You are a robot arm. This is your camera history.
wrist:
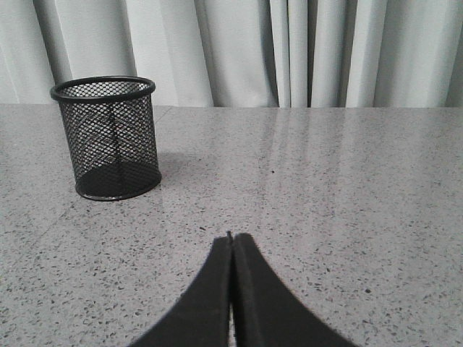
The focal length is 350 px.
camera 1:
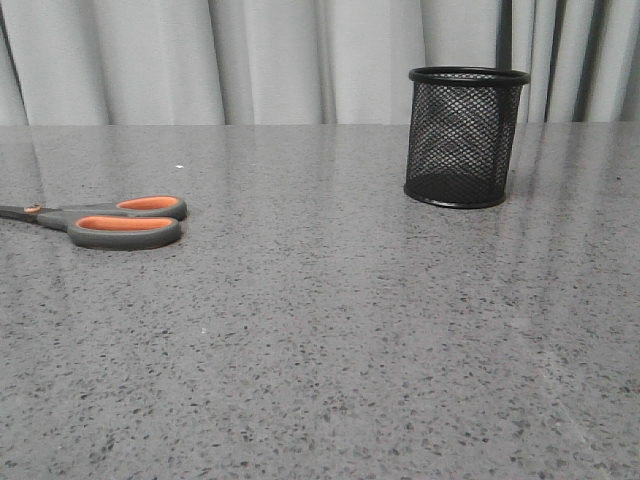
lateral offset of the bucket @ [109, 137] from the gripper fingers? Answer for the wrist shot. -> left: 10.3 cm
